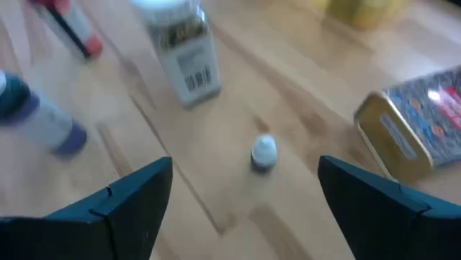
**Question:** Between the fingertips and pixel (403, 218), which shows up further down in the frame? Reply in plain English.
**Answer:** Pixel (403, 218) is further down in the frame.

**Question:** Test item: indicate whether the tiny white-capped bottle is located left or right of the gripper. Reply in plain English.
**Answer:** Right!

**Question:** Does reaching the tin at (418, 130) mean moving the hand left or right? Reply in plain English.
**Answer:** Should be right.

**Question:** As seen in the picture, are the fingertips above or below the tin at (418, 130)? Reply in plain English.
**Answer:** In the picture, the fingertips are below the tin at (418, 130).

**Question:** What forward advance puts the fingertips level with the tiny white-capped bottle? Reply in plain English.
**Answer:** 5.7 centimetres or so.

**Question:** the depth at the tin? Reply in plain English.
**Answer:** That's 15.3 centimetres.

